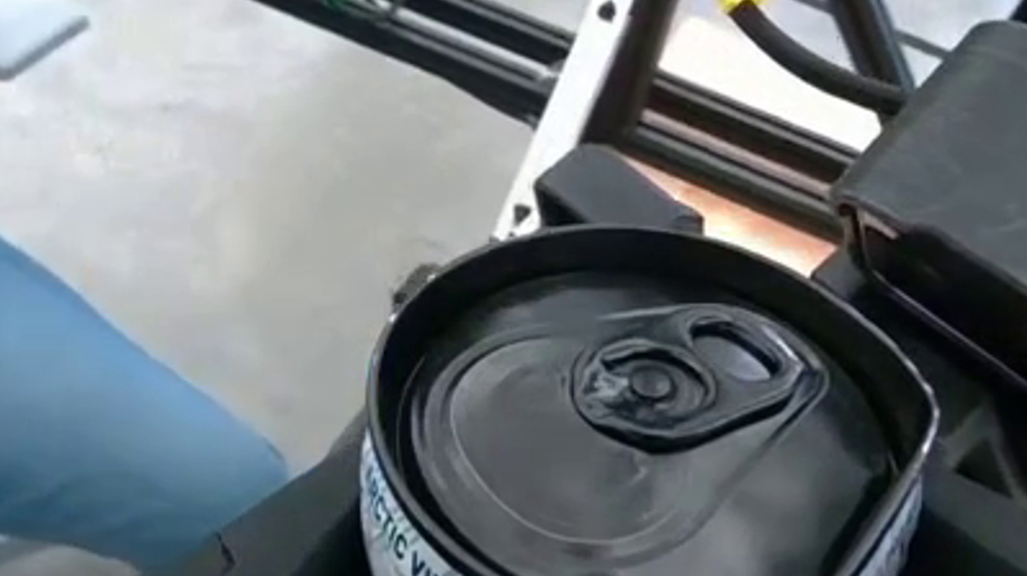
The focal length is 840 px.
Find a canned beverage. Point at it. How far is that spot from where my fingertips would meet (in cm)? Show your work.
Where the fingertips would meet: pixel (625, 461), depth ≈ 10.9 cm
Canned beverage: pixel (649, 441), depth ≈ 8.1 cm
Ahead = object depth - fingertip depth = 8.1 - 10.9 = -2.8 cm
Right of the fingertips ≈ 0.0 cm
Down from the fingertips ≈ -0.7 cm
Total distance = sqrt(ahead^2 + right^2 + down^2) = sqrt((-2.8)^2 + 0.0^2 + (-0.7)^2) = 2.9 cm
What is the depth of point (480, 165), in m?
1.743
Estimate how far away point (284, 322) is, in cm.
142.5
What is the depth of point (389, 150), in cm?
173.4
